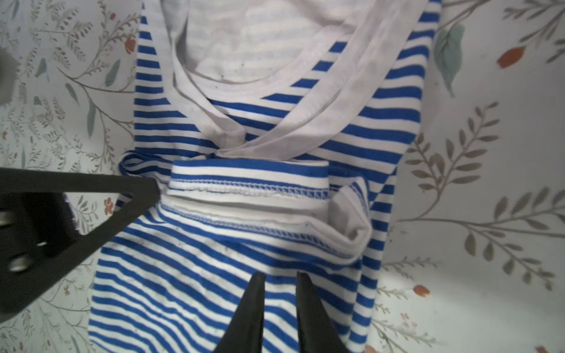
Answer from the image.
Left or right: which way must the jaws travel to line up with the striped cloth at (177, 266)?
left
By how much should the gripper move forward to bring its tips level with the striped cloth at (177, 266) in cm?
3.5 centimeters
